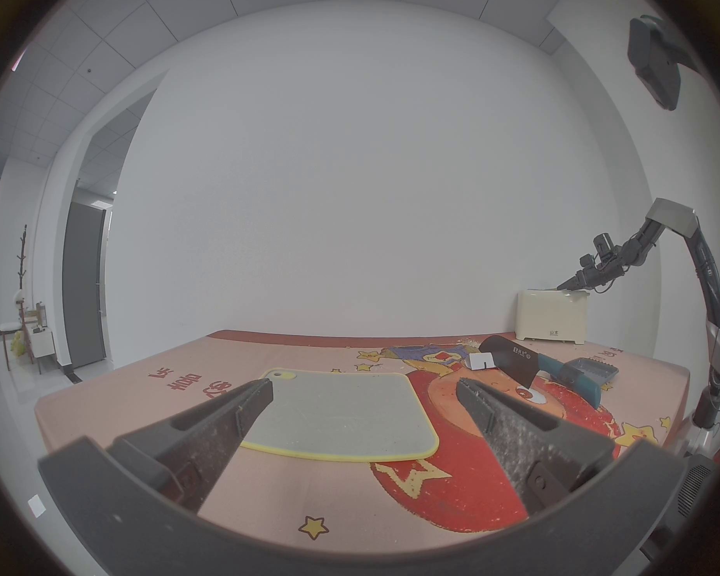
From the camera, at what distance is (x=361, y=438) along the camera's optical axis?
0.629ft

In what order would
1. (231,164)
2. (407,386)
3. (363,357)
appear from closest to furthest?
(407,386)
(363,357)
(231,164)

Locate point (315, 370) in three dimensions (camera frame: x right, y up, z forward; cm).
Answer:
(-8.5, -16.0, 37.0)

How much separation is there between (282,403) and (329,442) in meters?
0.101

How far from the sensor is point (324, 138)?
603 mm

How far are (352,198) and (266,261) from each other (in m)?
0.343

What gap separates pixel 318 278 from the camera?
2.023ft

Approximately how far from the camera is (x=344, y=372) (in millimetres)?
373

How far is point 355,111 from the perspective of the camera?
23.65 inches

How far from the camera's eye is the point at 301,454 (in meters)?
0.162

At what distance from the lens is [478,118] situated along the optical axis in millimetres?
605

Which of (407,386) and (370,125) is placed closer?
(407,386)

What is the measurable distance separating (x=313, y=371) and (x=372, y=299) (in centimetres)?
31.3

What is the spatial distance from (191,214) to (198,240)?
0.380 feet

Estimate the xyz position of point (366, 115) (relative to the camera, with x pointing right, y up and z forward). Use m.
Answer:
(0.023, 0.634, 0.603)

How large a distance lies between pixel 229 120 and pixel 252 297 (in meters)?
0.740

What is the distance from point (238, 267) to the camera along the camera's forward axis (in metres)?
0.611

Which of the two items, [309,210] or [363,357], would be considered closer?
[363,357]

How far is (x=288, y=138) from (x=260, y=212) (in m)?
0.293

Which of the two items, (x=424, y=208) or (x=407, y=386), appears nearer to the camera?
(x=407, y=386)

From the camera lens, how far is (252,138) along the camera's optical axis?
59.2 cm

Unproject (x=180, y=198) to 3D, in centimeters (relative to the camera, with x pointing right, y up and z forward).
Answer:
(-71.2, 35.1, 59.4)

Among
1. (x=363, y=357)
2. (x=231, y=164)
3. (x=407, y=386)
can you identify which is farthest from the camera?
(x=231, y=164)
